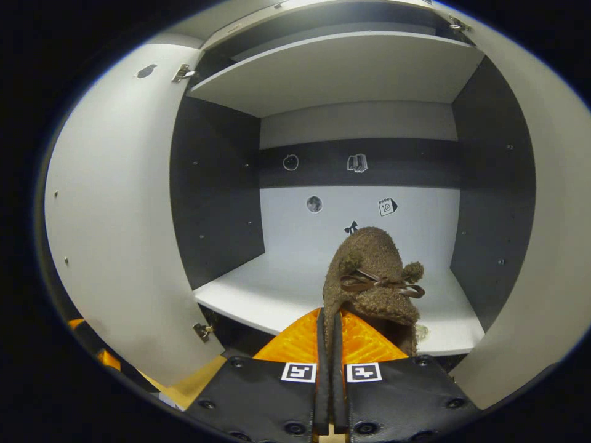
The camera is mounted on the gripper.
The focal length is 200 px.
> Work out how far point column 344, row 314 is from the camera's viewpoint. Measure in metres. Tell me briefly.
Point column 344, row 314 sits 0.121m from the camera.
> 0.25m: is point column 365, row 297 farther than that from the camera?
no
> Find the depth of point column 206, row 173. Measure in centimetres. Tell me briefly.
Point column 206, row 173 lies at roughly 36.3cm from the camera.
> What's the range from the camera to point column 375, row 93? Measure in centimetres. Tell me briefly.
The camera sees point column 375, row 93 at a depth of 30.2cm.
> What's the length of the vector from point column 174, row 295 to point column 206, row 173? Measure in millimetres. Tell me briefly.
Straight-line distance, point column 174, row 295 to point column 206, row 173: 269mm.
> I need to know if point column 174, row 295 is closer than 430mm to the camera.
yes
